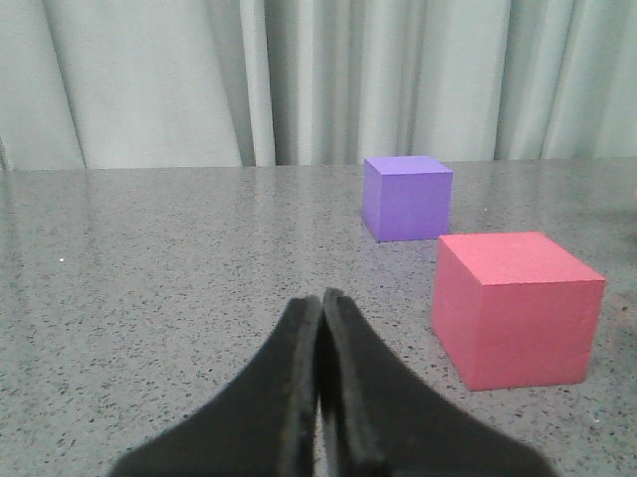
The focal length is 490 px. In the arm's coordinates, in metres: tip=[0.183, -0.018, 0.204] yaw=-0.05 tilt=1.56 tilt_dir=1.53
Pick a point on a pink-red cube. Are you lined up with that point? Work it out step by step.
Pink-red cube: pixel (512, 308)
Spot straight below the gripper: (317, 357)
Offset right in the image ≈ 0.093 m
Offset up in the image ≈ 0.103 m
Image right, in the arm's axes = (cos(yaw), sin(yaw)) = (cos(-0.05), sin(-0.05)) = (0.999, -0.050)
Image up, in the arm's axes = (-sin(yaw), cos(yaw)) = (0.050, 0.999)
Move = offset right · image right + offset up · image up = 0.093 · (0.999, -0.050) + 0.103 · (0.050, 0.999) = (0.098, 0.098) m
New position = tip + move = (0.183, -0.018) + (0.098, 0.098) = (0.281, 0.080) m
Length of the move = √(0.098² + 0.098²) = 0.139 m
Lined up (within 0.02 m)? 0.139 ≥ 0.02, so no
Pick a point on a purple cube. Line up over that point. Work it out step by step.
Purple cube: pixel (407, 197)
Spot straight below the gripper: (317, 357)
Offset right in the image ≈ 0.078 m
Offset up in the image ≈ 0.287 m
Image right, in the arm's axes = (cos(yaw), sin(yaw)) = (cos(-0.05), sin(-0.05)) = (0.999, -0.050)
Image up, in the arm's axes = (-sin(yaw), cos(yaw)) = (0.050, 0.999)
Move = offset right · image right + offset up · image up = 0.078 · (0.999, -0.050) + 0.287 · (0.050, 0.999) = (0.092, 0.283) m
New position = tip + move = (0.183, -0.018) + (0.092, 0.283) = (0.275, 0.265) m
Length of the move = √(0.092² + 0.283²) = 0.298 m
Lined up to begin with (within 0.02 m)? 0.298 ≥ 0.02, so no
